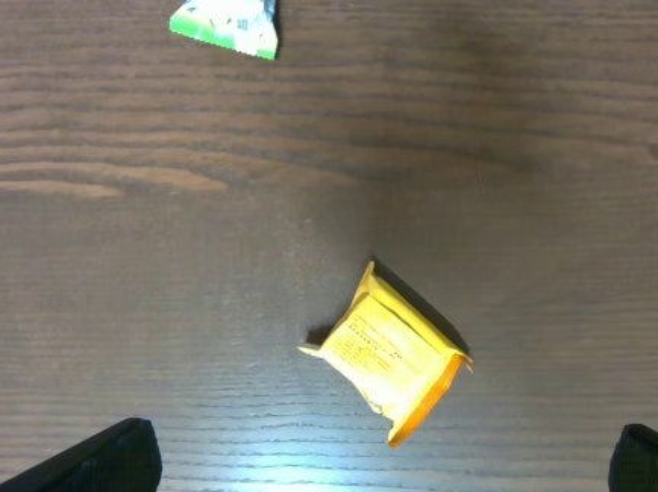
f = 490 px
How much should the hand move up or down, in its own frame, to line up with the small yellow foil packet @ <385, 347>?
Down by 67 mm.

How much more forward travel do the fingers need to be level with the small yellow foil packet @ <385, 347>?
131 mm.

